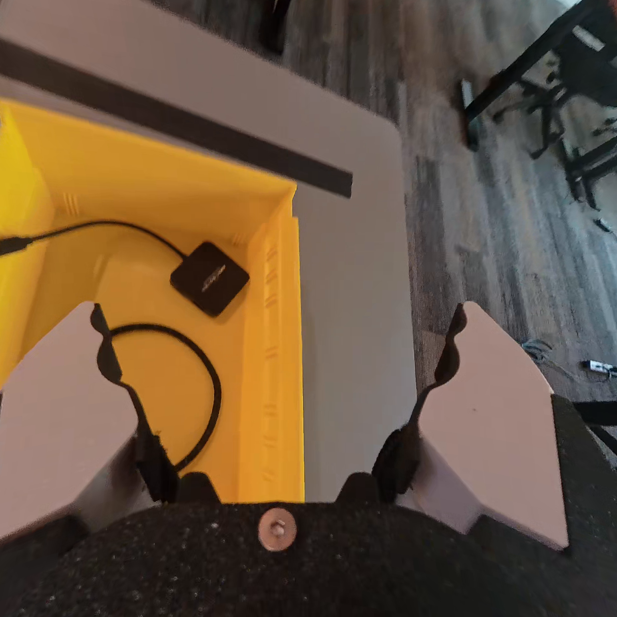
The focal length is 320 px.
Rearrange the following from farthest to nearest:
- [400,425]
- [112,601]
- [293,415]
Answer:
[400,425], [293,415], [112,601]

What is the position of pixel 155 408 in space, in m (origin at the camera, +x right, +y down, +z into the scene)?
(-0.135, 0.087, 0.269)

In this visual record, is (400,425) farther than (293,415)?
Yes

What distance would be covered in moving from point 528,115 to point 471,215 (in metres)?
1.343

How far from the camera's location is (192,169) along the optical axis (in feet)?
0.830

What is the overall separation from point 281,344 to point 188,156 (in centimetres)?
16.4

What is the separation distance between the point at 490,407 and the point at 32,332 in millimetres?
313

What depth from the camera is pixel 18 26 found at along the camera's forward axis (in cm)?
30.8

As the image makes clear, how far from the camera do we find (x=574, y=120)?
2.867 m

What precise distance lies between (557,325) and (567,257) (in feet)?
1.811

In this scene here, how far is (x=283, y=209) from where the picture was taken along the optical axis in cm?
29.2

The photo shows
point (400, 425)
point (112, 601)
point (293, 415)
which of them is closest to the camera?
point (112, 601)

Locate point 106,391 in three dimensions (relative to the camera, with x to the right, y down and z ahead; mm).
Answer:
(-49, 20, 74)

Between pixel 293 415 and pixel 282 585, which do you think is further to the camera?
pixel 293 415

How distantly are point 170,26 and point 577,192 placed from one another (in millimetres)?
2935

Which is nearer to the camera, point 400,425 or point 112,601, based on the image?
point 112,601

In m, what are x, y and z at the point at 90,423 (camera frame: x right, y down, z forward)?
(-0.048, 0.025, 0.066)

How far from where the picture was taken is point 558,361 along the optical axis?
1.784 metres

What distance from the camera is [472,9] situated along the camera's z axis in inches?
105.30

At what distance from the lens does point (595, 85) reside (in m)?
2.003

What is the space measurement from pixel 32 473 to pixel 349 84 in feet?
6.754

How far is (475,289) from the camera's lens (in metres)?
1.668

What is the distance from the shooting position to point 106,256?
28.4 centimetres
